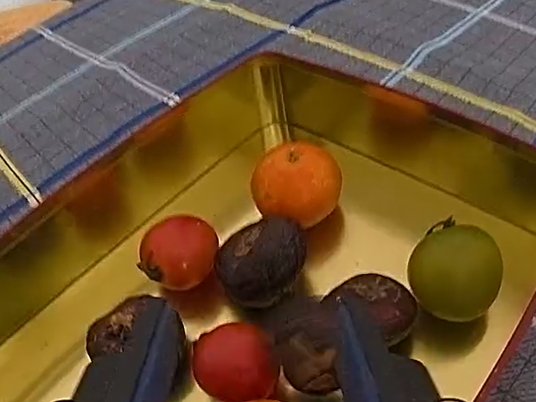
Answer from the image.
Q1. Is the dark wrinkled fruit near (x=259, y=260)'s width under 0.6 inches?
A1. no

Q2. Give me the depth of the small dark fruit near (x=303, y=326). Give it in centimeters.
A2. 17.4 centimeters

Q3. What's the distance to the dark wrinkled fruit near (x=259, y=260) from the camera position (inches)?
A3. 8.0 inches

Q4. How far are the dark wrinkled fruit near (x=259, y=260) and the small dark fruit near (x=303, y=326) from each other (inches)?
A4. 1.4 inches

